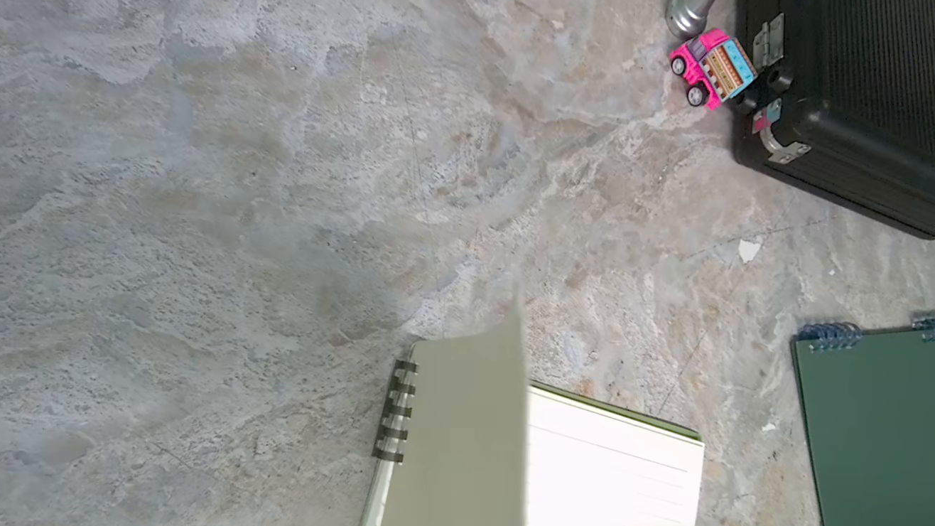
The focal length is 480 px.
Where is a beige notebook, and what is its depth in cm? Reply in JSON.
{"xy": [587, 490], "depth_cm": 26.1}
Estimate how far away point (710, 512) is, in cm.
28.7
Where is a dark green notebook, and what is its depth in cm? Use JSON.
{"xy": [882, 384], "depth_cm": 35.0}
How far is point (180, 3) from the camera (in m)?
0.234
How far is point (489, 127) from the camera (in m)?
0.279
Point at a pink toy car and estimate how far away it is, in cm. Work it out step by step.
Pixel: (711, 64)
Opposite edges: (694, 37), (728, 99)
Apparent span = √((728 − 694)² + (99 − 37)²) = 71 px
Actual span ≈ 4.5 cm
Depth = focal length × actual span / apparent span = 480 × 4.5 / 71 = 30.4 cm
